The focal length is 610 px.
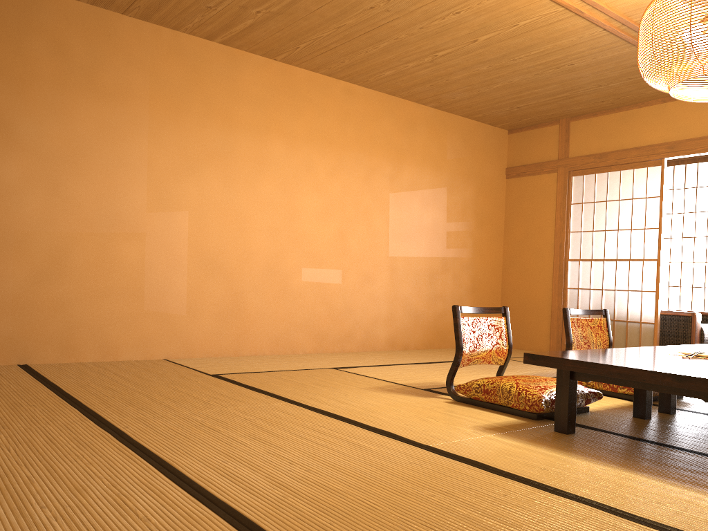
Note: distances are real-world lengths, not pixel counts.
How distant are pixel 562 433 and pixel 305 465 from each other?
4.29 ft

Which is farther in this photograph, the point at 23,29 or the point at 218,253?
the point at 218,253

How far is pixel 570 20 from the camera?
13.7 feet

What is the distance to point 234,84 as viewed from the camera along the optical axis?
16.3 feet

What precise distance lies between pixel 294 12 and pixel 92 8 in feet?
4.64

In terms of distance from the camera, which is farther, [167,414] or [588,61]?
[588,61]

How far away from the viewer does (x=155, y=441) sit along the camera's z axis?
7.68 ft

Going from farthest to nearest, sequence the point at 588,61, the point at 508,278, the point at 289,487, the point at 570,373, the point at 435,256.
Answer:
the point at 508,278 → the point at 435,256 → the point at 588,61 → the point at 570,373 → the point at 289,487

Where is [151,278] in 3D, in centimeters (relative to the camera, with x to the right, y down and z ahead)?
(-151, 0, 458)

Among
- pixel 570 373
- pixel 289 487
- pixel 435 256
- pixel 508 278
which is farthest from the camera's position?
pixel 508 278

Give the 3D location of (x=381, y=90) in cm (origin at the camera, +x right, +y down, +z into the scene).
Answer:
(26, -179, 585)

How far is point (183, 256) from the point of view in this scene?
4732 mm

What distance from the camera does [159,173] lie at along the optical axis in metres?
4.61

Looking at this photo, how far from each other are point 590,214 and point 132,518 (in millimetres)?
9433

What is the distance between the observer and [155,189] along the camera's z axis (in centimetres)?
459

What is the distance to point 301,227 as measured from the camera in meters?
5.39

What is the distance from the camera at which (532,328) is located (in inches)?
264

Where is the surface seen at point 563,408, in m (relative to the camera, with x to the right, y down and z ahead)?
(0.96, 0.60, 2.80)

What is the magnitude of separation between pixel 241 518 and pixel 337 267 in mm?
4075

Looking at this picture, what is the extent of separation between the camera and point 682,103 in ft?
18.2

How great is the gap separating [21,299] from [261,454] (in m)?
2.65

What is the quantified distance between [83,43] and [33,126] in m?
0.69

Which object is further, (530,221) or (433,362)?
(530,221)
